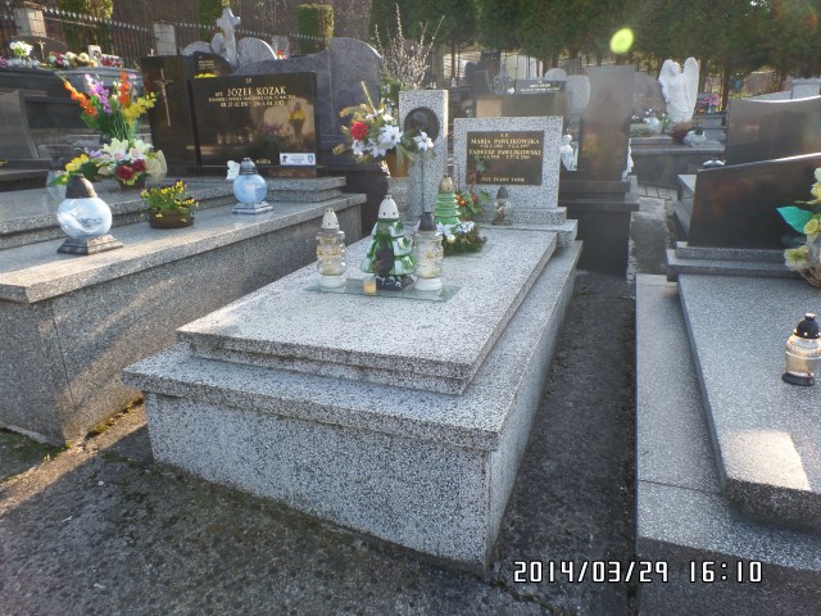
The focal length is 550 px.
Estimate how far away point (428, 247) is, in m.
1.929
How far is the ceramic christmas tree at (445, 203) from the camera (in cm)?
257.6
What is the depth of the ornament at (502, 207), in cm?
296.4
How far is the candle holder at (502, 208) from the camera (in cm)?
296.4
